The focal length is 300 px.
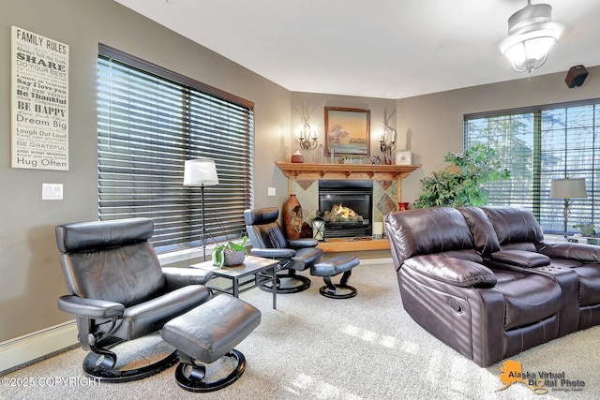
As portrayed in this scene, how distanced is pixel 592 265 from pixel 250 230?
11.1 ft

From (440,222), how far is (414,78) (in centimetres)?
254

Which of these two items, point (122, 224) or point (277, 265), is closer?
point (122, 224)

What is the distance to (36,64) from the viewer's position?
217 centimetres

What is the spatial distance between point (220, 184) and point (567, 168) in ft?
15.6

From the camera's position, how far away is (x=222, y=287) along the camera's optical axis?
12.1ft

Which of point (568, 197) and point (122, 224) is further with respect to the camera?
point (568, 197)

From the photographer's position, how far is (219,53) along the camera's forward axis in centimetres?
364

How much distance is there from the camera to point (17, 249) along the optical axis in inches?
83.2

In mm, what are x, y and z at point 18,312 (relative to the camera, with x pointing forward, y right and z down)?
(2121, -1981, 791)

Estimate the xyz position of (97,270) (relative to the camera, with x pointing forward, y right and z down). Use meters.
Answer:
(2.18, -1.47, 0.51)

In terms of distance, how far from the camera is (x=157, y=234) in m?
3.08

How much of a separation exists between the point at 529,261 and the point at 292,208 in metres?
2.93

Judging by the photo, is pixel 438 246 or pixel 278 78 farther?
pixel 278 78

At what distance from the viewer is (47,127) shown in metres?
2.23

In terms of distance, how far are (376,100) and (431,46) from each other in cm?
186

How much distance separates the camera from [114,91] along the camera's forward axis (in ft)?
8.86

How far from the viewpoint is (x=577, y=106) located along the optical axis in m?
4.14

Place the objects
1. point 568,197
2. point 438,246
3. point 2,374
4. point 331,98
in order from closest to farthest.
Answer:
1. point 2,374
2. point 438,246
3. point 568,197
4. point 331,98

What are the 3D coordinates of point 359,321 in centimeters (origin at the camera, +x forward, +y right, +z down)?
(280, 55, 113)

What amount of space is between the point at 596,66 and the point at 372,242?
3771 millimetres

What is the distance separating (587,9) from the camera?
107 inches

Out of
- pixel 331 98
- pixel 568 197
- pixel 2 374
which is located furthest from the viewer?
pixel 331 98
